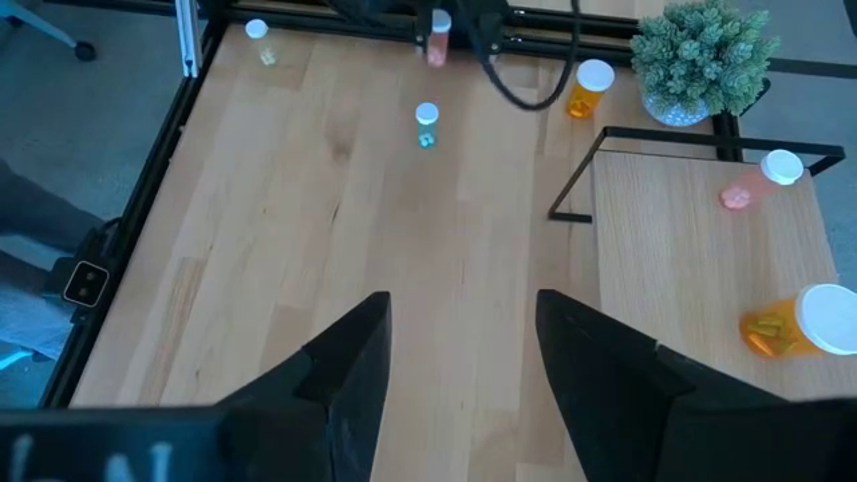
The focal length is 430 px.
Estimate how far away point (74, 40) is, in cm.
161.9
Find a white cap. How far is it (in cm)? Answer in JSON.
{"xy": [825, 305], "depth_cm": 27.3}
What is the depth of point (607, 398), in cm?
7.7
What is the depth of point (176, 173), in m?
0.56
